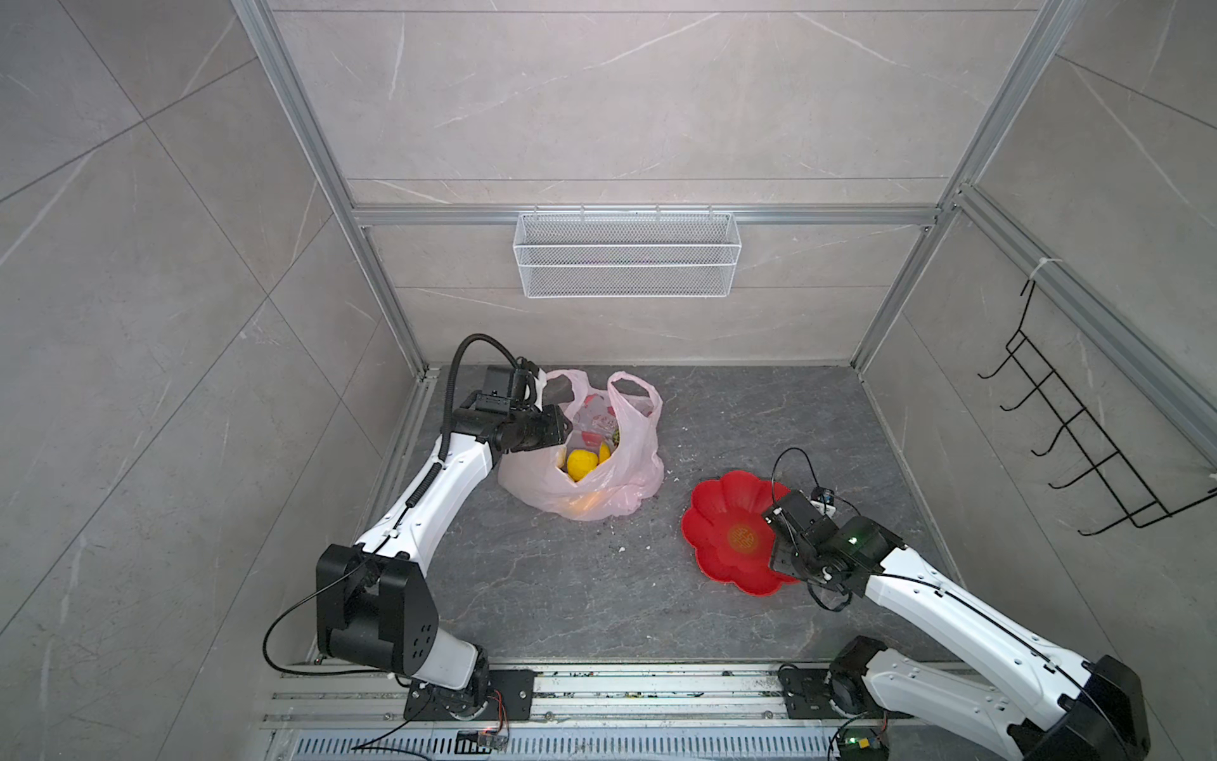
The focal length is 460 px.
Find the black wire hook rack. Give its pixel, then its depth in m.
(1066, 413), 0.713 m
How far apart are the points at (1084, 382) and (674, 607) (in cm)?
73.1
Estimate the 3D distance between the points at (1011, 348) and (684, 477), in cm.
63.4
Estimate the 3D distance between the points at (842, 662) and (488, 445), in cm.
60.0
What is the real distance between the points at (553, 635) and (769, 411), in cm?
70.3
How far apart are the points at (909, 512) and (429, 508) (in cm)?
94.8
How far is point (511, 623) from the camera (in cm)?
82.6
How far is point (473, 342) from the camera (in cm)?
67.0
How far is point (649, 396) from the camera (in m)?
0.972
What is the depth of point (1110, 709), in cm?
43.0
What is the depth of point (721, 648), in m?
0.801
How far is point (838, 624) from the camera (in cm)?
82.1
